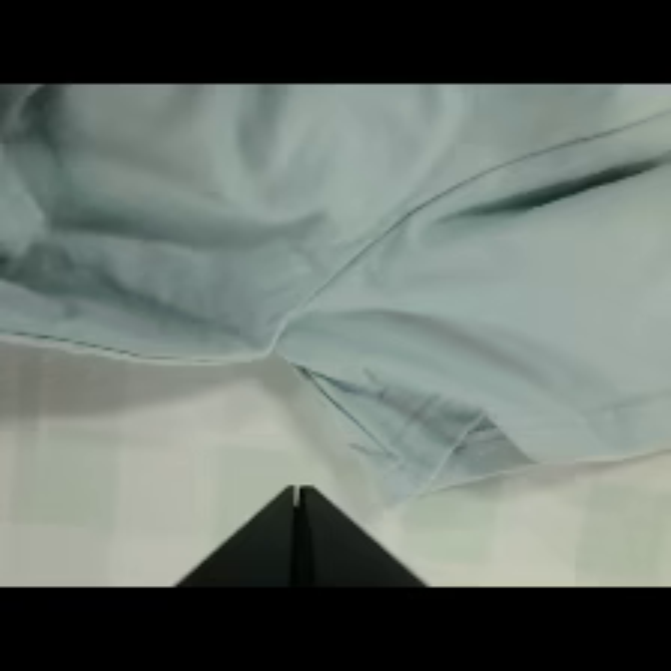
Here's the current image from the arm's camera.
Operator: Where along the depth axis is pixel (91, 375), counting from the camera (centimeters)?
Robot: Maybe 28.2 centimeters.
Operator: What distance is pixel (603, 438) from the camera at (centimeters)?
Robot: Looks like 31.0 centimeters.
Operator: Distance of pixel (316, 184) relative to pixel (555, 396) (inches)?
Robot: roughly 5.5 inches
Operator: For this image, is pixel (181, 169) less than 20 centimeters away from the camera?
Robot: No.
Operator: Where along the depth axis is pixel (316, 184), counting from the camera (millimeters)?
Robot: Roughly 275 millimeters.
